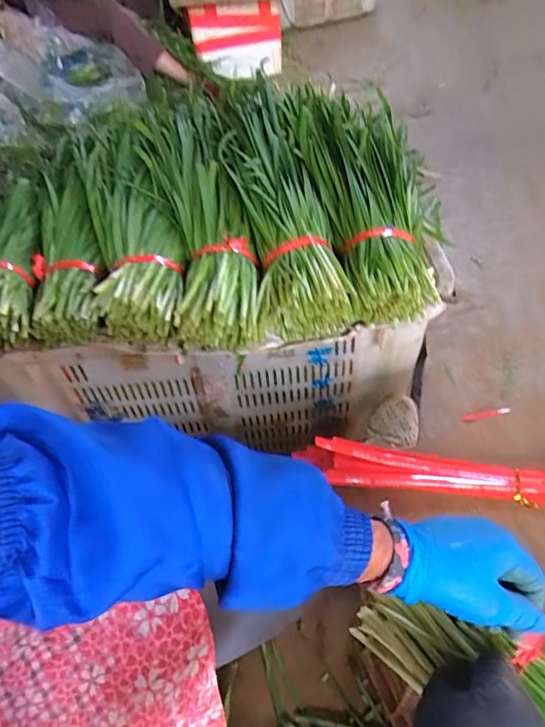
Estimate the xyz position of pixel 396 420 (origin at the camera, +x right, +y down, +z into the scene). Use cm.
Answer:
(18.8, 8.6, 77.2)

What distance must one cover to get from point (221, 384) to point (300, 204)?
270mm

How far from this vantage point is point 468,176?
4.912 feet

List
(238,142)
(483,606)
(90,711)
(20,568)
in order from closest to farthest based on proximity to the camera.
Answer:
(20,568) < (483,606) < (90,711) < (238,142)

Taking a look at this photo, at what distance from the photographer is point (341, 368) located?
732mm

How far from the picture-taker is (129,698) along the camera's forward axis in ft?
1.29

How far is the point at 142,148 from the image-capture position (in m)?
0.69

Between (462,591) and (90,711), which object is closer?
(462,591)

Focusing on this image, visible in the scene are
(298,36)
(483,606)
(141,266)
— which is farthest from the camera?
(298,36)

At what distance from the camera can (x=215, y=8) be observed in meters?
1.77

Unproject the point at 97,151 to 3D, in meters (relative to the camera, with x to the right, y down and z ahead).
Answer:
(-0.251, -0.305, 0.731)

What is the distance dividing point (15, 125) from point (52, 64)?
1.453ft

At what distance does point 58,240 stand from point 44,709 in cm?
53.5

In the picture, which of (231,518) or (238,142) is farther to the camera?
(238,142)

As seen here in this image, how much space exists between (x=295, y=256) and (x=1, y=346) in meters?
0.37

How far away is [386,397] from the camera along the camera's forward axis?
81.4cm

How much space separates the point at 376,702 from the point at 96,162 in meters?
0.80

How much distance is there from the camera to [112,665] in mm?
396

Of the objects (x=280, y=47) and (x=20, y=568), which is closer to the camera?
(x=20, y=568)

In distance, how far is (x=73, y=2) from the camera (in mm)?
1743

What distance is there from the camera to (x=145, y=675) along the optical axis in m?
0.40

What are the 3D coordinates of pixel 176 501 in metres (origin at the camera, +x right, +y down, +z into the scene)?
(-0.050, 0.072, 0.266)

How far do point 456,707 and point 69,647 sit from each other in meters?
0.28
